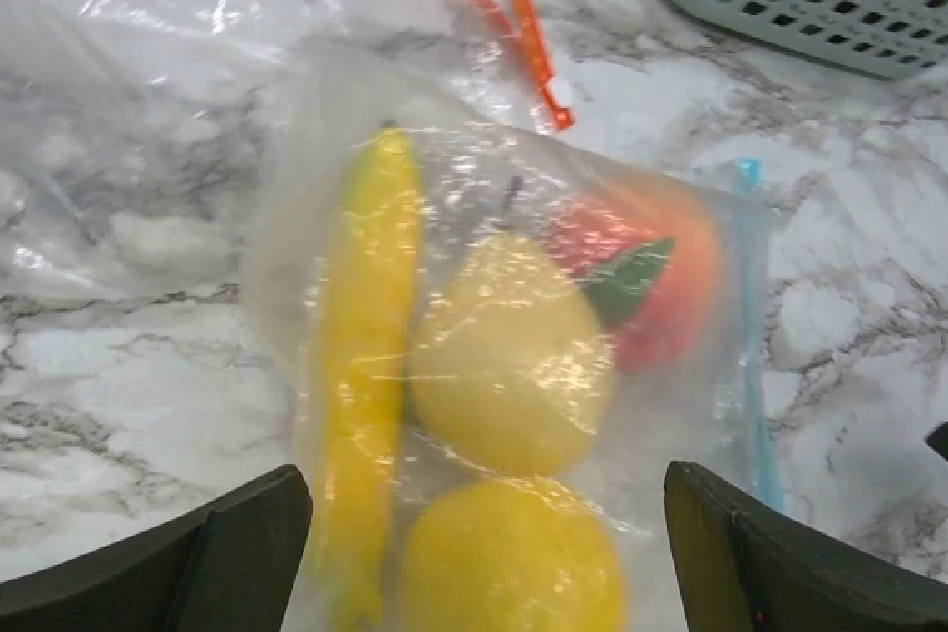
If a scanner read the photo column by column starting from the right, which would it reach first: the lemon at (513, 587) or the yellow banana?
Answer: the lemon
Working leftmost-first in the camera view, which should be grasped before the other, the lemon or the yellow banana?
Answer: the yellow banana
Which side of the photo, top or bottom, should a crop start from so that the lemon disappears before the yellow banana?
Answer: bottom
